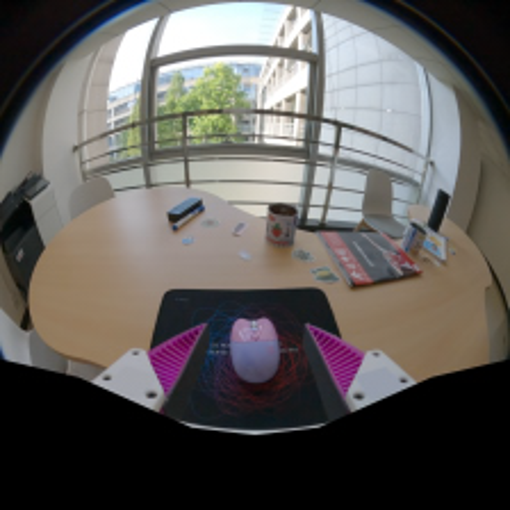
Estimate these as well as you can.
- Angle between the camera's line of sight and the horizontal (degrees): 37°
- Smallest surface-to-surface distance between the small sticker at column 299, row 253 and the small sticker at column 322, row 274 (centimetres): 2.9 centimetres
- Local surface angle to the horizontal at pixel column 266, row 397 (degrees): 0°
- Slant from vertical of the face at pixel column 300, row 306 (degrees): 89°
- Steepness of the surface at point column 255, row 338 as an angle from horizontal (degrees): 18°
